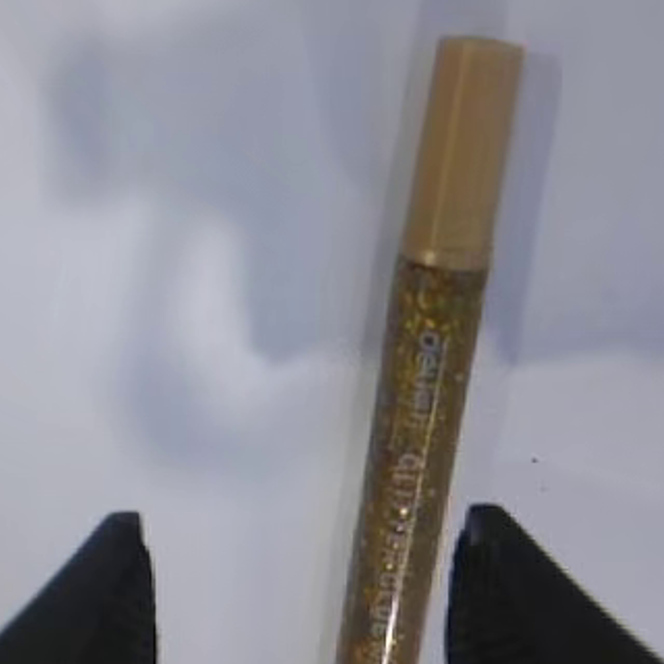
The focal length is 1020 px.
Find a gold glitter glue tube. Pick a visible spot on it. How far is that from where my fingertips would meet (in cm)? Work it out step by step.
Where the fingertips would meet: pixel (297, 536), depth: about 12.1 cm
Gold glitter glue tube: pixel (443, 260), depth: about 15.1 cm
Forward = object depth - fingertip depth = 15.1 - 12.1 = 3.0 cm
Right of the fingertips: about 2.1 cm
Down from the fingertips: about -3.5 cm
Distance = sqrt(forward^2 + right^2 + down^2) = sqrt(3.0^2 + 2.1^2 + (-3.5)^2) = 5.1 cm
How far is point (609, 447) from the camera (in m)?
0.171
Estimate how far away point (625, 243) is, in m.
0.160
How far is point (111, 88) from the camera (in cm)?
16.1
